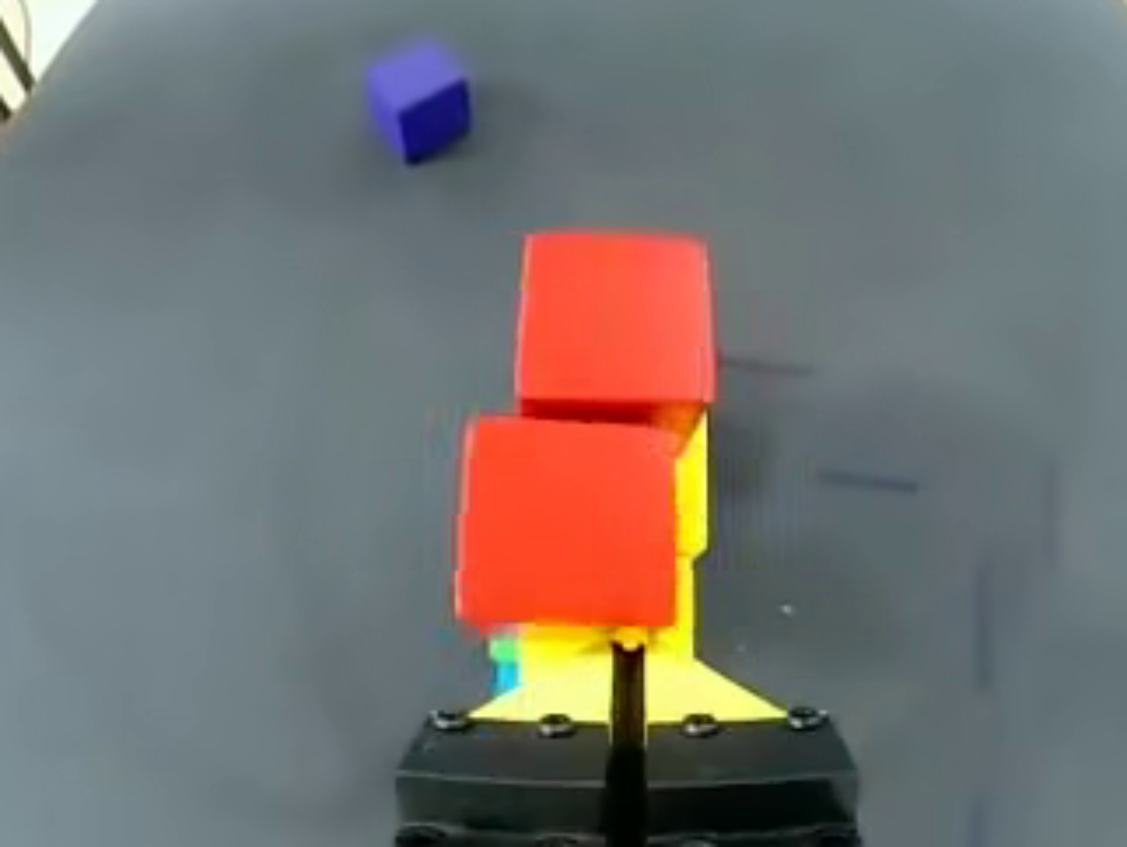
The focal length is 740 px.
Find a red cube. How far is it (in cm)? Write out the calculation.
Pixel: (568, 533)
Edges: (460, 523), (673, 523)
Apparent span = 673 - 460 = 213 px
Actual span ≈ 2.9 cm
Distance from the camera = focal length * actual span / apparent span = 740 * 2.9 / 213 = 10.1 cm
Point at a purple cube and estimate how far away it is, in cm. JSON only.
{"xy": [418, 89], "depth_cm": 24.5}
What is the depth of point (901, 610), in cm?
21.9
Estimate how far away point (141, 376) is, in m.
0.215
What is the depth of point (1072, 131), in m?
0.339
